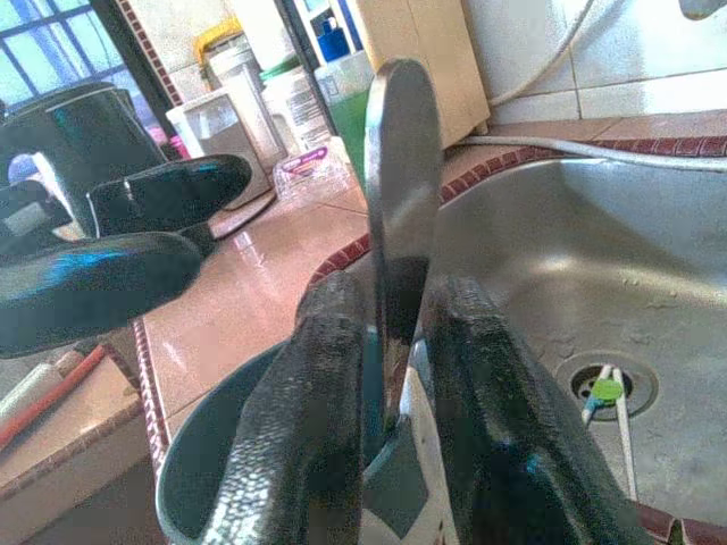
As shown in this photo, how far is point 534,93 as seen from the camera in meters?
0.588

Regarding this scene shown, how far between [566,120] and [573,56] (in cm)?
7.5

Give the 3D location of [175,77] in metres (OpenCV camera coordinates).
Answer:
(-0.422, -0.425, 1.010)

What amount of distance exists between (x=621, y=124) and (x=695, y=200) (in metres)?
0.132

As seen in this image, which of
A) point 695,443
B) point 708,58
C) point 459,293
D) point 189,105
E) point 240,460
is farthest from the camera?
point 189,105

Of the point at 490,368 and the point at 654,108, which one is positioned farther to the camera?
the point at 654,108

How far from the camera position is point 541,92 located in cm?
58.1

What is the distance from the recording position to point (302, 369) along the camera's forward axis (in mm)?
65

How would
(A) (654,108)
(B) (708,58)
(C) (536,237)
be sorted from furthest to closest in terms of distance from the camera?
(C) (536,237), (A) (654,108), (B) (708,58)

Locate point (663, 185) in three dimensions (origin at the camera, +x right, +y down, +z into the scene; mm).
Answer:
(274, -76, 418)

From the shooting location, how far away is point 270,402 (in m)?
0.062

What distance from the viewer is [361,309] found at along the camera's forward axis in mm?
79

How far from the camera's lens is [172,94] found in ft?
3.360

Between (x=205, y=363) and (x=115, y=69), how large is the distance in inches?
37.29

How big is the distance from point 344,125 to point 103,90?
1.031 ft

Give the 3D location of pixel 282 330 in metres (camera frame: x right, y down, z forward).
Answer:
(-0.073, 0.054, 0.401)

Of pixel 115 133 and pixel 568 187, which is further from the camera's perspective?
pixel 115 133

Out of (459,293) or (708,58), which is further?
(708,58)

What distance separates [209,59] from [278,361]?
1057 mm

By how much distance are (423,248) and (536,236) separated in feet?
1.673

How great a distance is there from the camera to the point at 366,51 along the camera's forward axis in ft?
1.706

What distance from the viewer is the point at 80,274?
0.443 feet

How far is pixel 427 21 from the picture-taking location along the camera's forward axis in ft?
1.798
